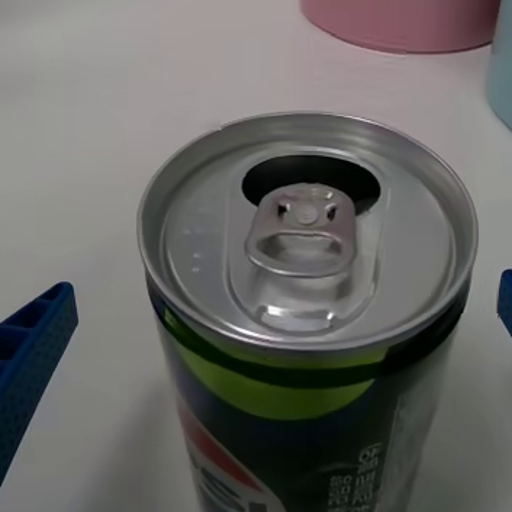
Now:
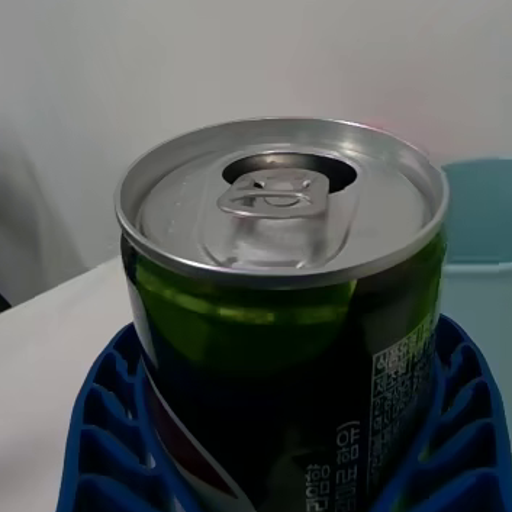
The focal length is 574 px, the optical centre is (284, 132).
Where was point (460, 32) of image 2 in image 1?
out of view
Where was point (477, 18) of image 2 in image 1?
out of view
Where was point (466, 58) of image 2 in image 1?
out of view
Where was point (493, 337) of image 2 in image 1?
out of view
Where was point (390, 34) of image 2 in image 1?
out of view
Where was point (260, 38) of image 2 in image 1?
out of view
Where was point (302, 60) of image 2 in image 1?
out of view
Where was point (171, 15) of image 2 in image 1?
out of view
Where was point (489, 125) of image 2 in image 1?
out of view
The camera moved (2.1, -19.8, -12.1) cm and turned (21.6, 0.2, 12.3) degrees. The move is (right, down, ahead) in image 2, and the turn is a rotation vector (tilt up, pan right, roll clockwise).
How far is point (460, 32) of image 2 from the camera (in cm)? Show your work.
Same point in image 1: out of view, so can't triangulate
Estimated depth ≈ 43.5 cm
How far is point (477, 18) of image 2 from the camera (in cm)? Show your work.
Same point in image 1: out of view, so can't triangulate
Estimated depth ≈ 42.1 cm
